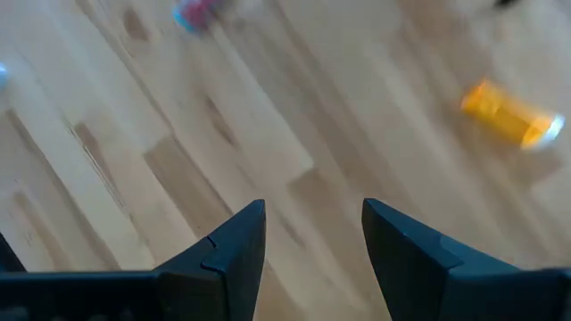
<question>The gripper tips — how far from the orange bottle near x=508, y=113? Use cm.</question>
<answer>21.8 cm</answer>
